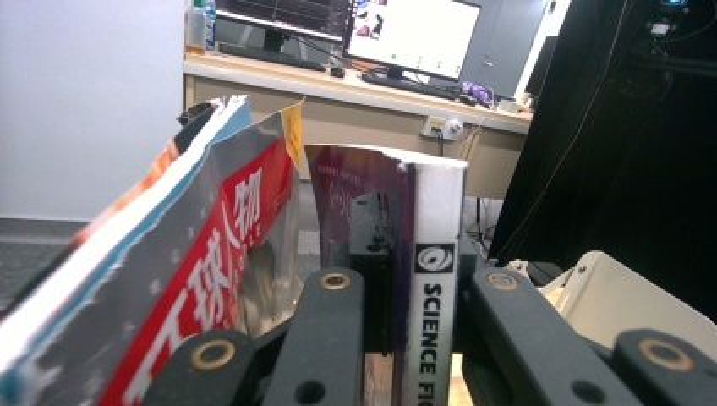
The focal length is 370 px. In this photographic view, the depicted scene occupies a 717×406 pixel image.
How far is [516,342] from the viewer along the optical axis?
5.8 cm

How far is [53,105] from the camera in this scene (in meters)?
1.205

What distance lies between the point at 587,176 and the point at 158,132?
1.644m

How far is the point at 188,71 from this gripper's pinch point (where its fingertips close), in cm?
136.1

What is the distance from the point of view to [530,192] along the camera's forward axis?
4.952 ft

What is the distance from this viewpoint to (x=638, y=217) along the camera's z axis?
1.349m

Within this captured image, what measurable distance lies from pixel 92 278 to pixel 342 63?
1922 mm

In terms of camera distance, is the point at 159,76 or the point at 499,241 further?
the point at 499,241

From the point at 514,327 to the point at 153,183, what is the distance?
0.085m

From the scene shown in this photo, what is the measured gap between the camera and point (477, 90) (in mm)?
1874

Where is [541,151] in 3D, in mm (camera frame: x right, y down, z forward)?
(727, -206, 1454)

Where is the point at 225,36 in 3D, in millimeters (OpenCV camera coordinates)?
(-636, -795, 1738)

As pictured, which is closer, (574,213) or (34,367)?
(34,367)

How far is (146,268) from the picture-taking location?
0.230 feet

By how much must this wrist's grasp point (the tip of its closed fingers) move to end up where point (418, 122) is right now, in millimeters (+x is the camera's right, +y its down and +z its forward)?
(244, -352, 1457)

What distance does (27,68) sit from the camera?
1.145 metres

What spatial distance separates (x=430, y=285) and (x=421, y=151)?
161.0 centimetres

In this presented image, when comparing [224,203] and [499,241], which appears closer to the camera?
[224,203]

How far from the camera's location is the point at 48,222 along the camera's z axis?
53.99 inches

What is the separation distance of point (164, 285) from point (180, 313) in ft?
0.039

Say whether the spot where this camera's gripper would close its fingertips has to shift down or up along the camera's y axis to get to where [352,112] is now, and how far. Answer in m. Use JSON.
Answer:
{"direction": "up", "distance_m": 0.373}

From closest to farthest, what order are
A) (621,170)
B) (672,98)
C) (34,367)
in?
1. (34,367)
2. (672,98)
3. (621,170)

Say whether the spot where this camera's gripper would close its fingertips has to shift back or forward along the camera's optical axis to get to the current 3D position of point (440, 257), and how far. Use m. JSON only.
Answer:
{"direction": "back", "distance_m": 0.047}

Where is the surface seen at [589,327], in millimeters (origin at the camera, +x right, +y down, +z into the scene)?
(241, 130, 382)

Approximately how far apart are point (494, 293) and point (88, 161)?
1.602 m

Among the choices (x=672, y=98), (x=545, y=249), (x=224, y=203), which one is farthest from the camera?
(x=545, y=249)

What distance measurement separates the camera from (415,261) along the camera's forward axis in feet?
0.219
